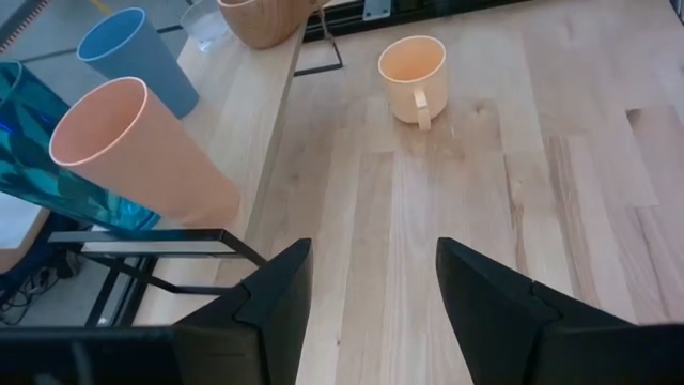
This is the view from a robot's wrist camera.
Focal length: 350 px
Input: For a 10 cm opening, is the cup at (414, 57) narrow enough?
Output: yes
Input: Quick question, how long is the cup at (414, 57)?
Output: close to 11.3 cm
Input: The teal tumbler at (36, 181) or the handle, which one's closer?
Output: The teal tumbler is closer.
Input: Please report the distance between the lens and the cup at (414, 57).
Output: Roughly 47.7 cm from the viewpoint.
